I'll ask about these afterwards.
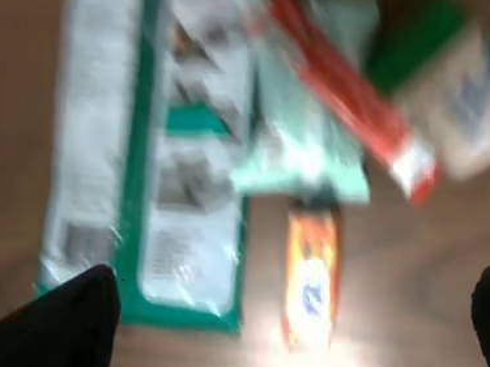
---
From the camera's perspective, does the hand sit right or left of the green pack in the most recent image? Right.
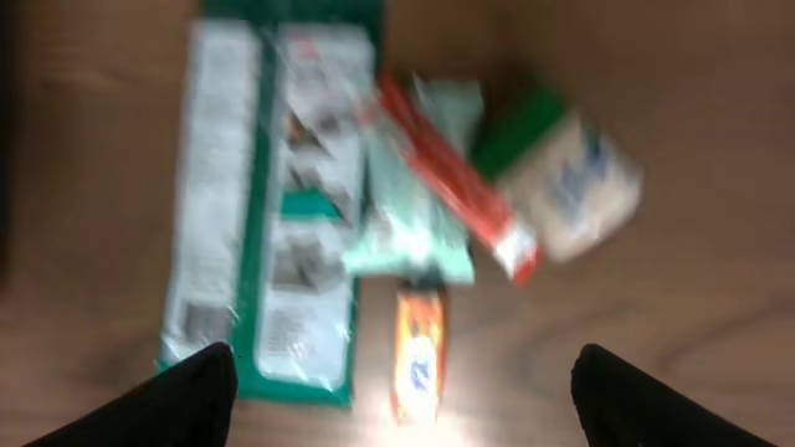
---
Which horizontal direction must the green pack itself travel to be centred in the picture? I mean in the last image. Right.
